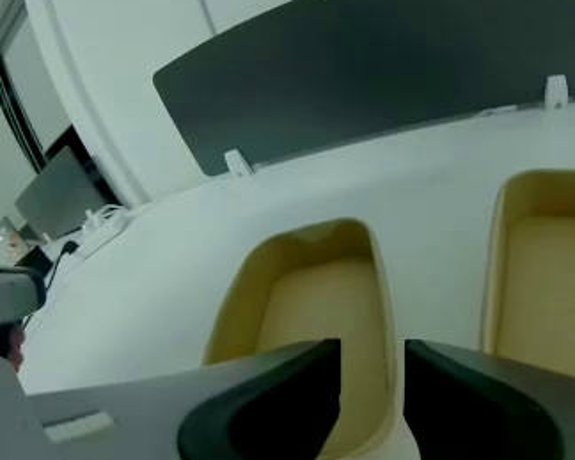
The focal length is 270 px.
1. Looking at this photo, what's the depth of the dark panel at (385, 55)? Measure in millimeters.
It's 330 mm away.
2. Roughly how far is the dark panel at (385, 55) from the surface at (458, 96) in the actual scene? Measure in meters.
roughly 0.133 m
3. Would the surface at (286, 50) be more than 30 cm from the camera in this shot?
yep
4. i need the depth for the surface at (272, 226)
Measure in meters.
I'd estimate 0.351 m.
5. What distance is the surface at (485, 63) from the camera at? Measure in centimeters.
The camera is 27.7 cm from the surface at (485, 63).
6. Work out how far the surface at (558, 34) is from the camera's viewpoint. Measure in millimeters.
Its depth is about 196 mm.
